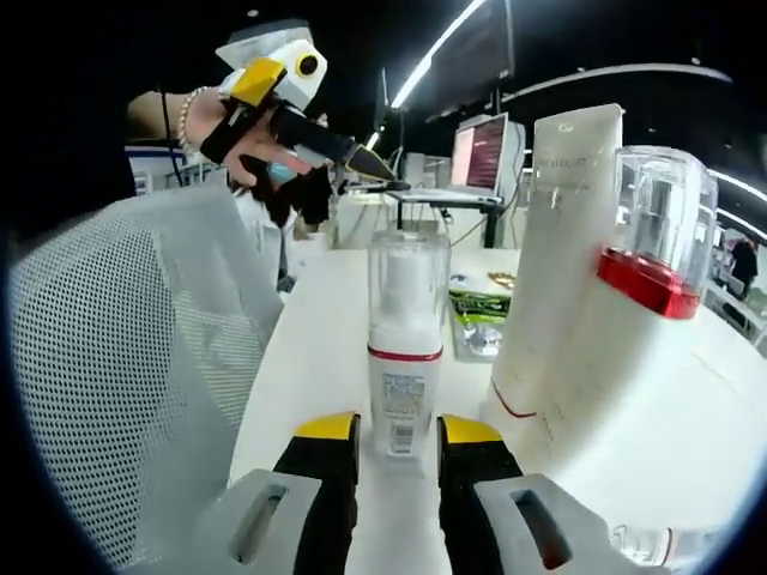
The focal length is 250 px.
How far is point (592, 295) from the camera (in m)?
0.071
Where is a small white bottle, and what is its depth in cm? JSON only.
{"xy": [422, 288], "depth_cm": 8.5}
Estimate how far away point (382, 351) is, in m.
0.093
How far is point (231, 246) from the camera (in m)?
0.237
